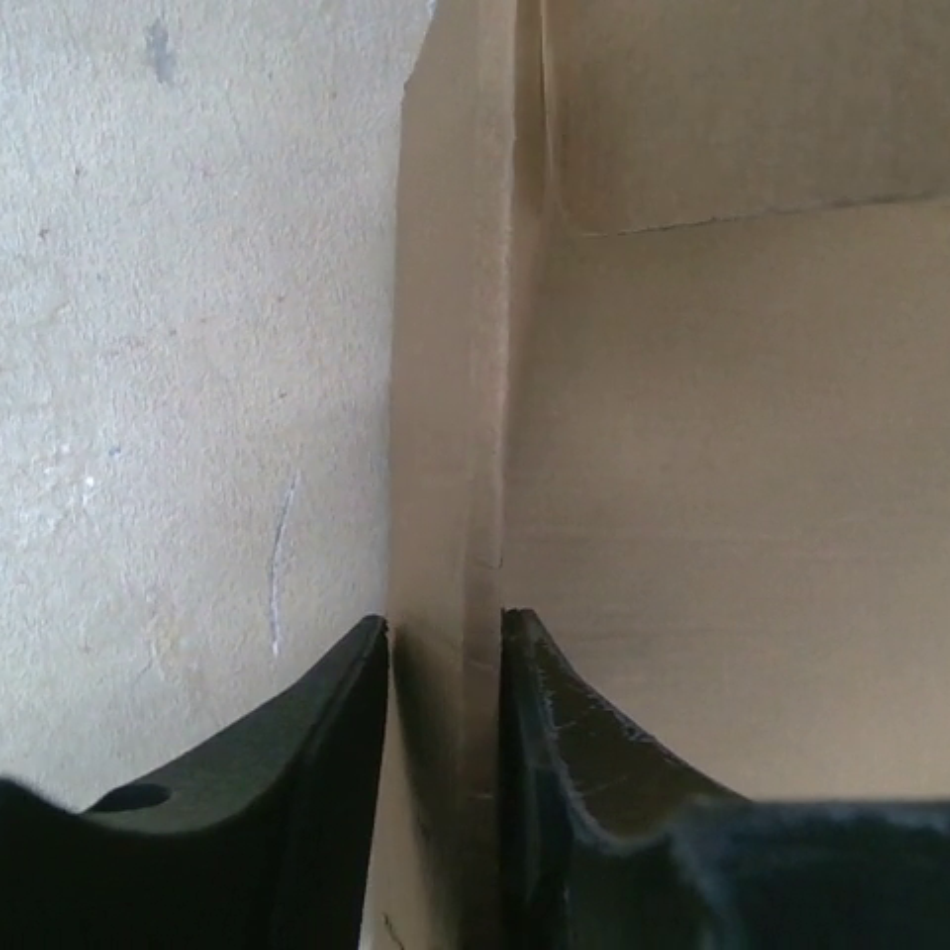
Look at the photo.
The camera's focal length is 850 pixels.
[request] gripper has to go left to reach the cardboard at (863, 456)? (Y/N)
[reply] N.
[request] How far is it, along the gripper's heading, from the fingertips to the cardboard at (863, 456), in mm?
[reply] Approximately 54 mm.
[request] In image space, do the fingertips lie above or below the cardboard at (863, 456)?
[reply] Below.
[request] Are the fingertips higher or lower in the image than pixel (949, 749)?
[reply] Higher.
